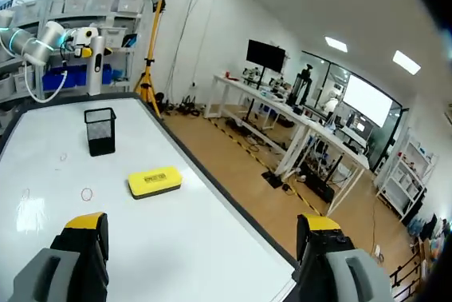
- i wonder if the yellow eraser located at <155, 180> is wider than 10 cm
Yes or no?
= no
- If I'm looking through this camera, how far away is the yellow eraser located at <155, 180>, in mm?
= 321
